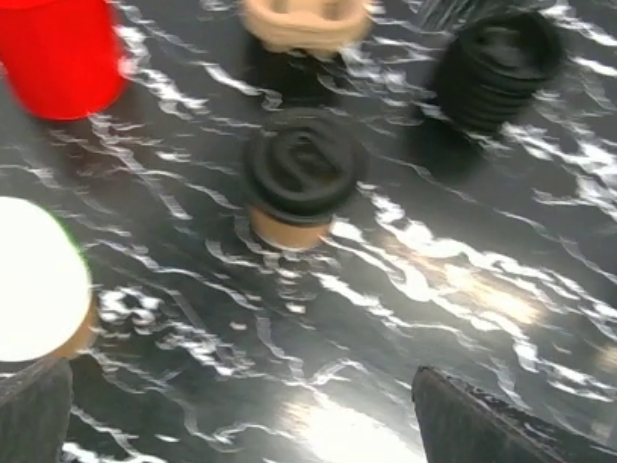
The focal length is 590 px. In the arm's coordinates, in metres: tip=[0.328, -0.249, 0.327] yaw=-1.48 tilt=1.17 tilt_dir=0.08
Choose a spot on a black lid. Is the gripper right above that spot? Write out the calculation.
Black lid: at (303, 159)
Where the gripper would land: (236, 452)
Error right in the image ≈ 0.042 m
Error up in the image ≈ 0.188 m
Image right, in the arm's axes = (cos(yaw), sin(yaw)) = (cos(-1.48), sin(-1.48)) = (0.091, -0.996)
Image up, in the arm's axes = (-sin(yaw), cos(yaw)) = (0.996, 0.091)
Move = error right * image right + error up * image up = 0.042 * (0.091, -0.996) + 0.188 * (0.996, 0.091) = (0.191, -0.025) m
New position = tip + move = (0.328, -0.249) + (0.191, -0.025) = (0.519, -0.274) m
Length of the move = sqrt(0.191^2 + (-0.025)^2) = 0.193 m
Lined up (within 0.02 m)? 0.193 >= 0.02, so no
